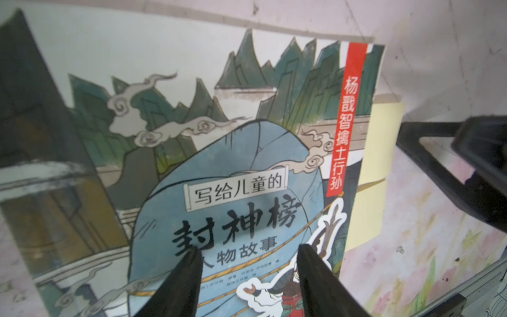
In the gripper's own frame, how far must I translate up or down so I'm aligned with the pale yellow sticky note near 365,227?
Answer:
down by 2.4 cm
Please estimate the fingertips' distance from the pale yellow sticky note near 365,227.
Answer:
roughly 10.3 cm
